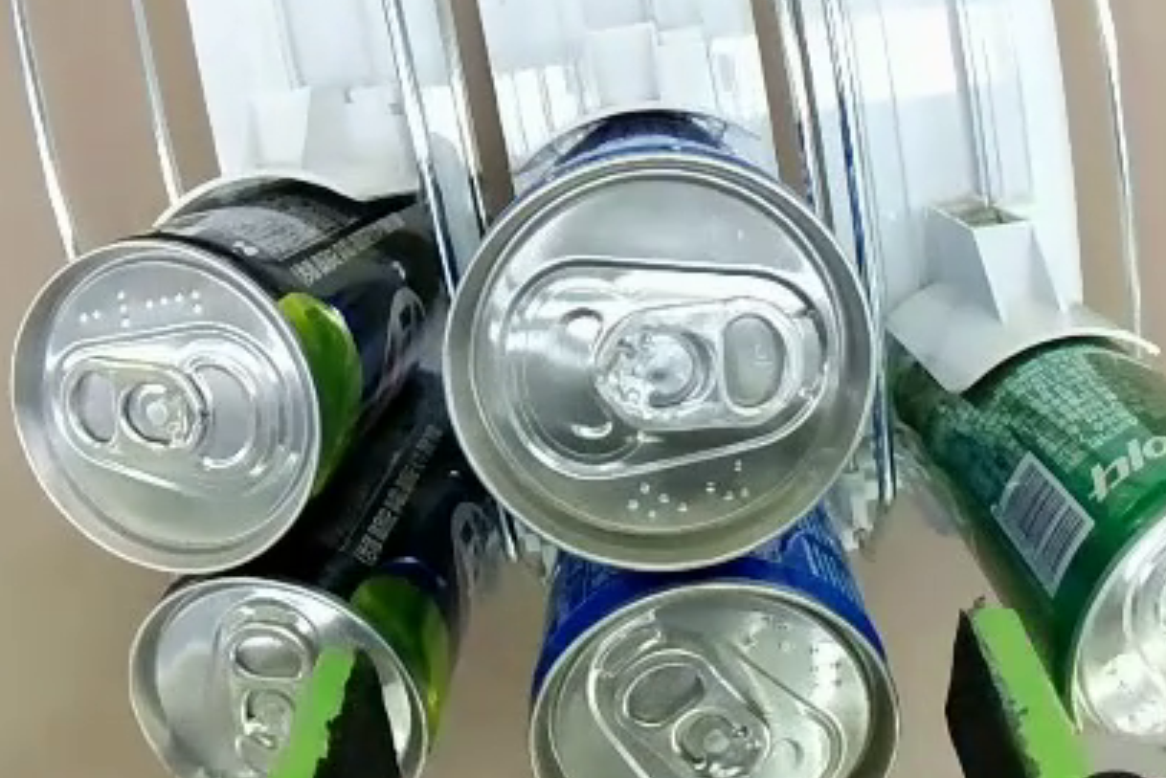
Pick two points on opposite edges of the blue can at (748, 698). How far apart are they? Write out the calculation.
True size ≈ 5.0 cm
Edges: (531, 736), (888, 675)
Apparent size = √((888 - 531)² + (736 - 675)²) = 362 px
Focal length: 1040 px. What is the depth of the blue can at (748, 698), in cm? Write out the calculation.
Depth = focal length × true size / apparent size = 1040 × 5.0 / 362 = 14.4 cm
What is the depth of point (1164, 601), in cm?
12.6
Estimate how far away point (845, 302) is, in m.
0.120
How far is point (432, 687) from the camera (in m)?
0.166
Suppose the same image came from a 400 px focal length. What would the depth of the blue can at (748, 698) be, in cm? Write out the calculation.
Depth = focal length × true size / apparent size = 400 × 5.0 / 362 = 5.5 cm
